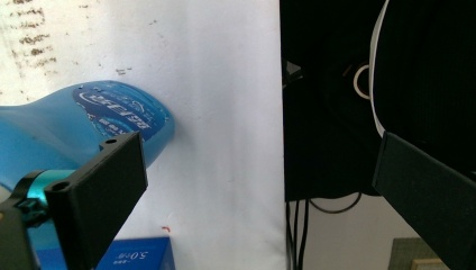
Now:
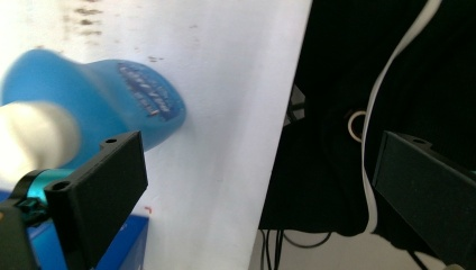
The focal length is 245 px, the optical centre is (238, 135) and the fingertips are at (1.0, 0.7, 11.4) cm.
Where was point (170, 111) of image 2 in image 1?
[151, 126]
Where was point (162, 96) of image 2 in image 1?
[137, 111]
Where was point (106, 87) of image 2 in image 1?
[54, 126]
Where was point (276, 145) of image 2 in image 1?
[281, 127]
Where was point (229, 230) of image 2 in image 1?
[256, 227]
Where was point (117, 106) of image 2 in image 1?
[69, 146]
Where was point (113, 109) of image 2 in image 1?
[63, 155]
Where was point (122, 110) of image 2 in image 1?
[79, 149]
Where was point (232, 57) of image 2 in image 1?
[207, 45]
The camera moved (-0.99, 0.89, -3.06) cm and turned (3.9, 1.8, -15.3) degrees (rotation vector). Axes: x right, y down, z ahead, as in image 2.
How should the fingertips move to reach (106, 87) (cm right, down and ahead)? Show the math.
In image 1: (54, 126)
Lens distortion: small
With the camera's turn undone = (54, 126) rotated by (-3.9, -1.8, 15.3) degrees = (50, 92)
Parallax in x = 50 - 106 = -56 px
Pixels from centre = 50 - 238 = -188 px
Depth = (focal length × move right - pixels from centre × move ahead) / parallax = (245 × (-0.99) - (-188) × (-3.06)) / (-56) = (-242.55 - 575.28) / (-56) = -817.83 / (-56) = 14.6 cm
Right of the camera = (x - centre x) × depth / focal length = (106 - 238) × 14.6 / 245 = -7.9 cm
Down from the camera = (y - centre y) × depth / focal length = (87 - 135) × 14.6 / 245 = -2.9 cm
From the fingertips = (right, down, depth) - fingertips = (-7.9, -2.9, 14.6) - (1.0, 0.7, 11.4) = (-8.9, -3.6, 3.2) cm
Between the fingers? no
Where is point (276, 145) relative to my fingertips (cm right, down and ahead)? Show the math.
In image 1: (281, 127)
Lens distortion: small
With the camera's turn undone = (281, 127) rotated by (-3.9, -1.8, 15.3) degrees = (272, 154)
Parallax in y = 154 - 145 = 9 px, too small to triangulate
Estimated depth ≈ 30.5 cm
Right of the camera = (x - centre x) × depth / focal length = (276 - 238) × 30.5 / 245 = 4.7 cm
Down from the camera = (y - centre y) × depth / focal length = (145 - 135) × 30.5 / 245 = 1.2 cm
From the fingertips = (right, down, depth) - fingertips = (4.7, 1.2, 30.5) - (1.0, 0.7, 11.4) = (3.7, 0.5, 19.1) cm
Between the fingers? no
